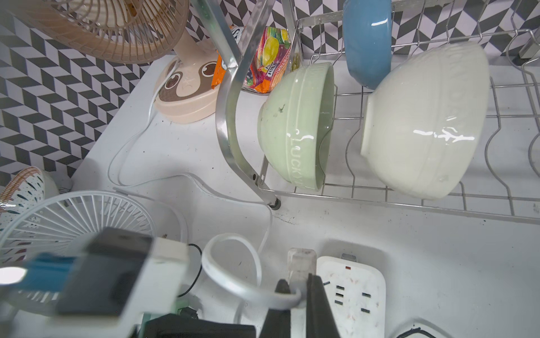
Now determine: pixel (154, 150) or pixel (98, 245), which is farther from the camera? Answer in JSON. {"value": "pixel (154, 150)"}
Give the depth of pixel (95, 264) relative to the camera. Answer in cm. Answer in JSON. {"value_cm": 8.5}
what depth is pixel (364, 322) at
Answer in cm. Answer in JSON. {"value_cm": 19.9}
At what distance from the camera does pixel (171, 130) appear (cm)? Answer in JSON. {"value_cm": 39.5}
